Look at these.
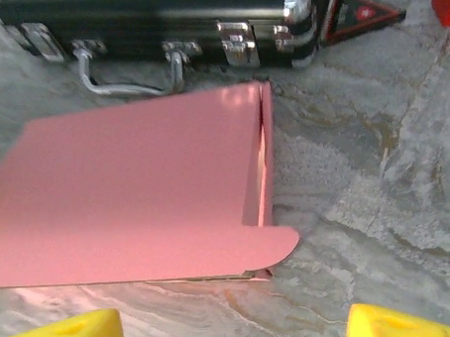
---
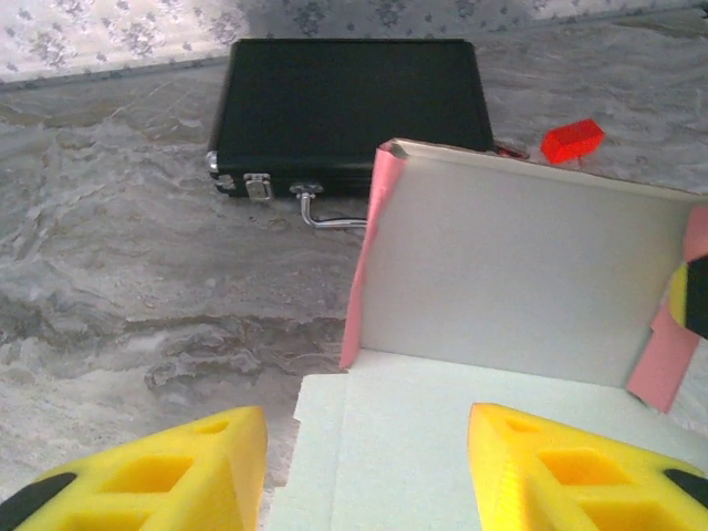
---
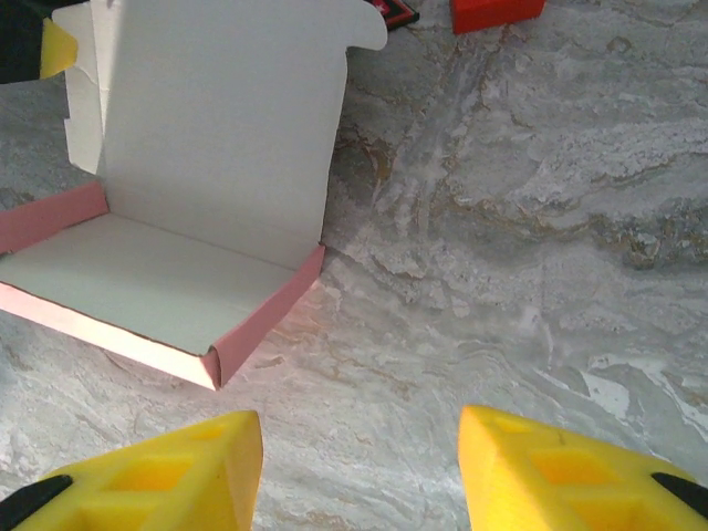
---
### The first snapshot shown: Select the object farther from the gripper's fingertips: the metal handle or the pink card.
The metal handle.

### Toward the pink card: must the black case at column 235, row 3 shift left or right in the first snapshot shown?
Left.

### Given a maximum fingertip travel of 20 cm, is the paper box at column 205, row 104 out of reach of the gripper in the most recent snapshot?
Yes.

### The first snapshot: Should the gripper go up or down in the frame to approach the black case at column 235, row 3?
Up.

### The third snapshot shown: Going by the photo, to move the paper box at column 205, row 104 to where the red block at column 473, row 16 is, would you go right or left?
Right.

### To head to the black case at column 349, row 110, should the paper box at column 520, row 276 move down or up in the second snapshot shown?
Up.

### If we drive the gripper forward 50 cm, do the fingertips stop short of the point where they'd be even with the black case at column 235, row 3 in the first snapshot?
No.

